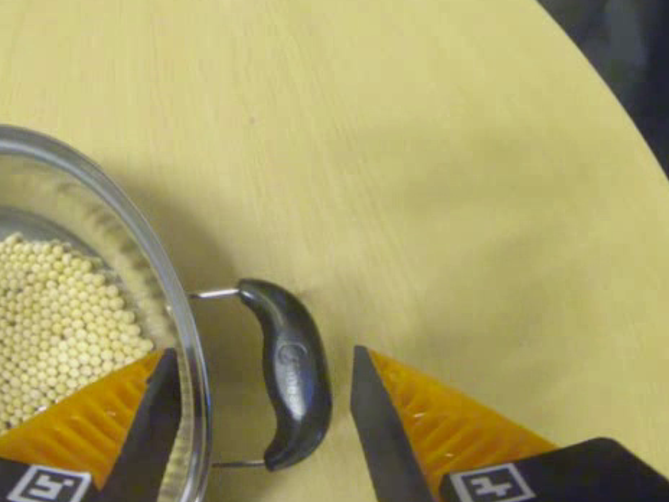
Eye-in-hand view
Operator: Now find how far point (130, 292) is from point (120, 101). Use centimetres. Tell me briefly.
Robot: In the real scene, point (120, 101) and point (130, 292) are separated by 14.6 cm, point to point.
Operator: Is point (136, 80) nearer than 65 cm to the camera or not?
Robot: Yes
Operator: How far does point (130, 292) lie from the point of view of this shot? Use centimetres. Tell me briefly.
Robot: Point (130, 292) has a depth from the camera of 20.9 cm.
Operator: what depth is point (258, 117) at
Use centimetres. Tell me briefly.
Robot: Point (258, 117) has a depth from the camera of 25.7 cm.
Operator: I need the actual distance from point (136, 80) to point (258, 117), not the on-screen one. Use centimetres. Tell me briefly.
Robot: Straight-line distance, point (136, 80) to point (258, 117): 9.5 cm.
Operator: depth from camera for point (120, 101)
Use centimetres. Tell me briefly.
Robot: From where the picture was taken, point (120, 101) is about 25.8 cm away.
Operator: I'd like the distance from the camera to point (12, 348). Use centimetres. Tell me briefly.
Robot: Looking through the camera, point (12, 348) is about 19.8 cm away.
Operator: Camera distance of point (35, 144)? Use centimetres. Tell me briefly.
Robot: Looking through the camera, point (35, 144) is about 16.0 cm away.
